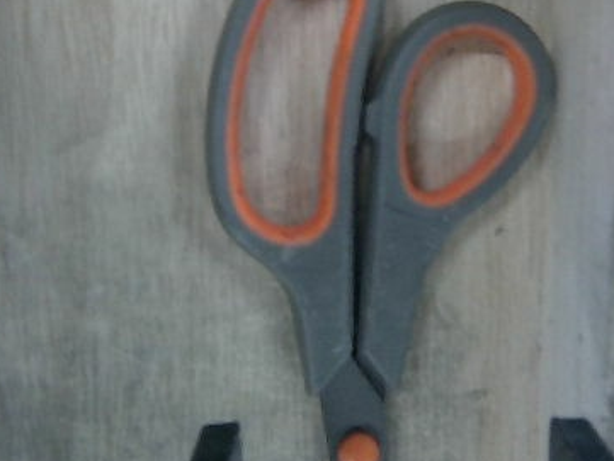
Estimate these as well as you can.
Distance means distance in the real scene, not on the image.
Distance (the spot at <17, 196>, the spot at <259, 31>): 6.7 cm
the spot at <363, 324> depth value: 18.7 cm
depth reading for the spot at <199, 252>: 18.8 cm
the spot at <358, 335> camera range: 18.9 cm
depth to the spot at <259, 31>: 17.8 cm
3D dist the spot at <199, 252> to the spot at <271, 211>: 1.9 cm
